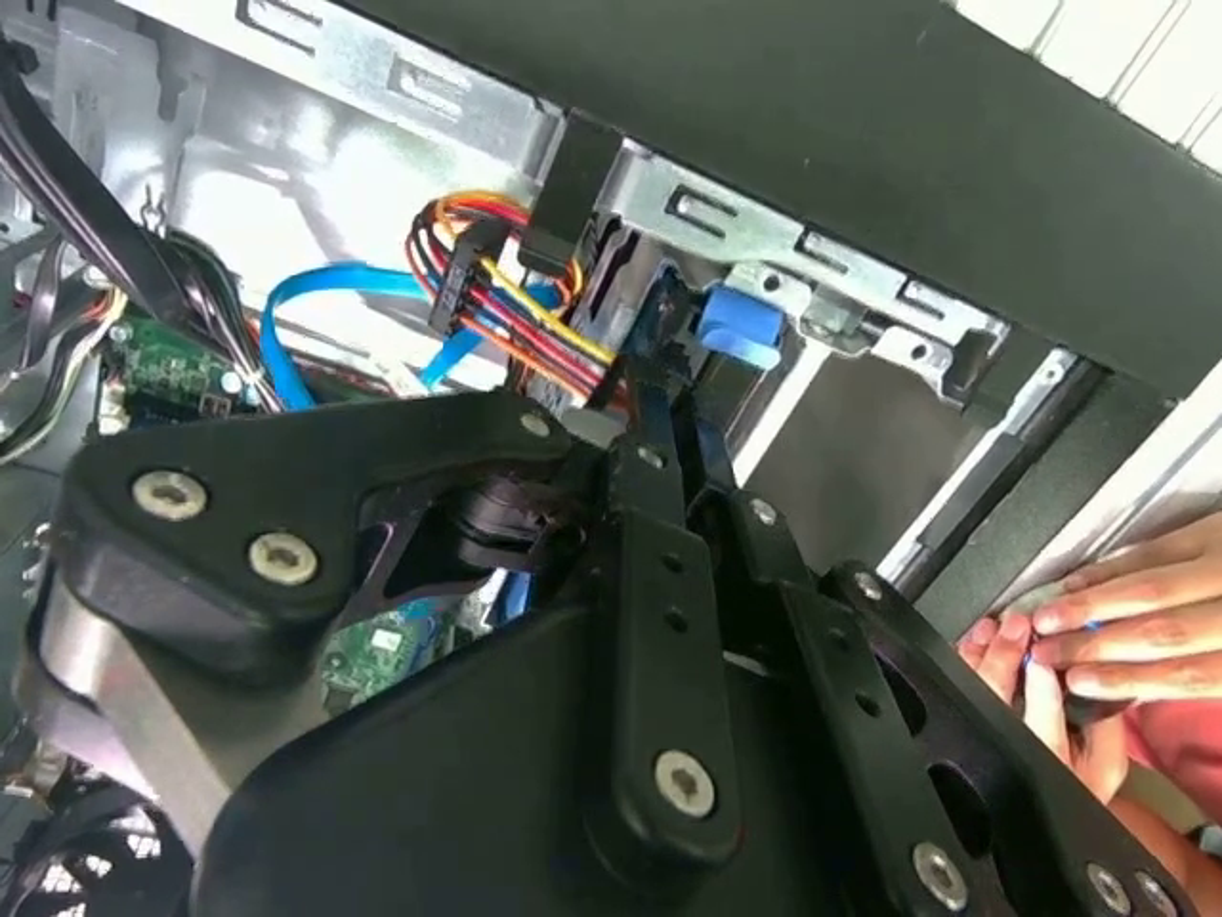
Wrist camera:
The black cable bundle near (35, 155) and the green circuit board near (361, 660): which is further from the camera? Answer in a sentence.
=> Between the black cable bundle near (35, 155) and the green circuit board near (361, 660), the object deeper in the scene is the green circuit board.
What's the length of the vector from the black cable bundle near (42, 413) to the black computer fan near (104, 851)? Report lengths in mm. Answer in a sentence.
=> The actual distance between the black cable bundle near (42, 413) and the black computer fan near (104, 851) is close to 203 millimetres.
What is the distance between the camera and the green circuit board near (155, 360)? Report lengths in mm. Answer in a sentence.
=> From the viewpoint of this photo, the green circuit board near (155, 360) is 295 millimetres away.
